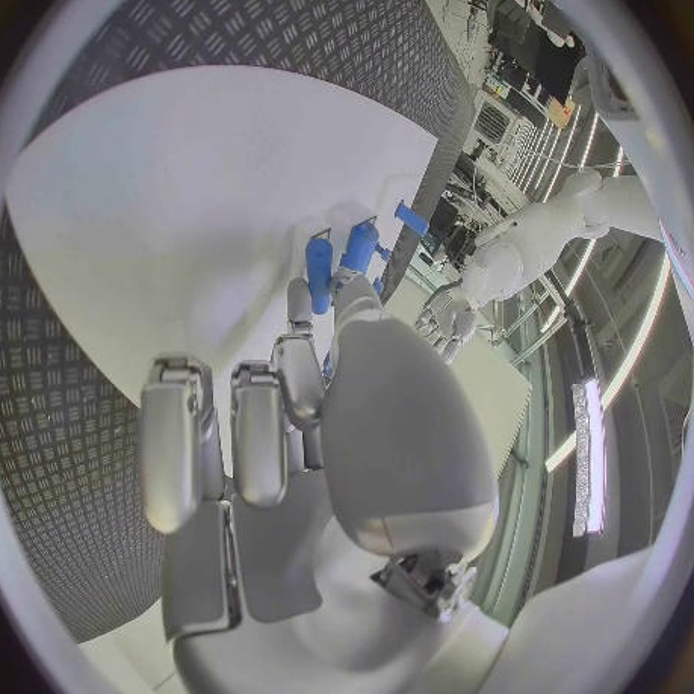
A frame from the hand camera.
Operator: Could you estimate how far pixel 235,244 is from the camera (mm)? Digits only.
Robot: 79
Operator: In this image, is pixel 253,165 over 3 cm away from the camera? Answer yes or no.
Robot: yes
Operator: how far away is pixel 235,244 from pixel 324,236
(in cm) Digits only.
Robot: 5.6
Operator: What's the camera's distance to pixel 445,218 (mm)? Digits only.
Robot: 1578
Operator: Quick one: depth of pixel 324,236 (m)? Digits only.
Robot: 0.118
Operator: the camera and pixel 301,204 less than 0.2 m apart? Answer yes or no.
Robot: yes
